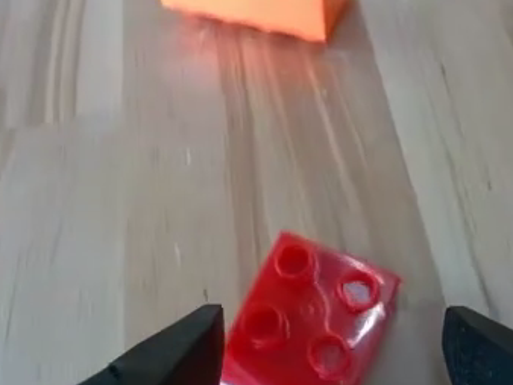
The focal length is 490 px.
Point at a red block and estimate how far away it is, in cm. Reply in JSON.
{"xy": [319, 303], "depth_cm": 11.4}
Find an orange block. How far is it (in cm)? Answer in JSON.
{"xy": [286, 0], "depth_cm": 15.9}
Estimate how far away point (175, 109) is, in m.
0.169
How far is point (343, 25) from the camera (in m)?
0.174
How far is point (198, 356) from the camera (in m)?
0.083
